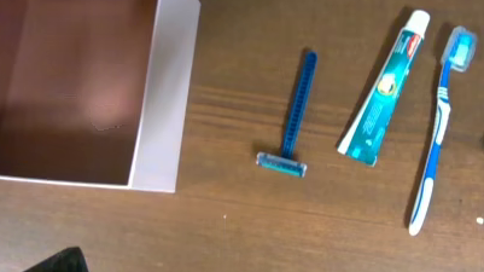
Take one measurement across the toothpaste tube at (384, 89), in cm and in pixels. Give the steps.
Physical size ≈ 14.8 cm
Opposite edges: (355, 159), (418, 10)
Apparent size = sqrt((418 - 355)^2 + (159 - 10)^2) = 162 px
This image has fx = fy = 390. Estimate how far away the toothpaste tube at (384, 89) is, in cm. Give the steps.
Depth = focal length * physical size / apparent size = 390 * 14.8 / 162 = 35.6 cm
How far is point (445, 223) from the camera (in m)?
0.335
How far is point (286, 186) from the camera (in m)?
0.355
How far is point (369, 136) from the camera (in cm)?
34.3
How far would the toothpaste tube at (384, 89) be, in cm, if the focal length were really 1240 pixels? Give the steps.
Depth = focal length * physical size / apparent size = 1240 * 14.8 / 162 = 113.3 cm
